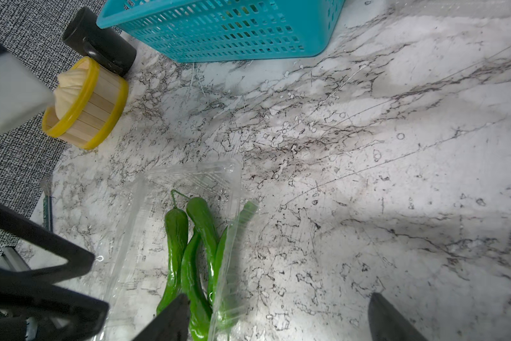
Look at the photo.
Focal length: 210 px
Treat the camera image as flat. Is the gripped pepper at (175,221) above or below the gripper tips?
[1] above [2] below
1
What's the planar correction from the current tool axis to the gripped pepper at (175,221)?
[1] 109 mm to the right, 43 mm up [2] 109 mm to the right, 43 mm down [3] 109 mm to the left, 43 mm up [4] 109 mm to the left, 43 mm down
4
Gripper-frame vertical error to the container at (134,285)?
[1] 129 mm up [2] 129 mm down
2
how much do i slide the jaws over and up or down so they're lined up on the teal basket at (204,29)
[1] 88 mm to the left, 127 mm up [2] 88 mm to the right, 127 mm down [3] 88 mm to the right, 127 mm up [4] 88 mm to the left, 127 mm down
1
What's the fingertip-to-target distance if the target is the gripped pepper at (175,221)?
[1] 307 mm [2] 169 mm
2
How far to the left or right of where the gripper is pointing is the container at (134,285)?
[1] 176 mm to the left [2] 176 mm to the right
1
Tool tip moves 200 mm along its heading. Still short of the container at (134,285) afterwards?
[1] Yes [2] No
2
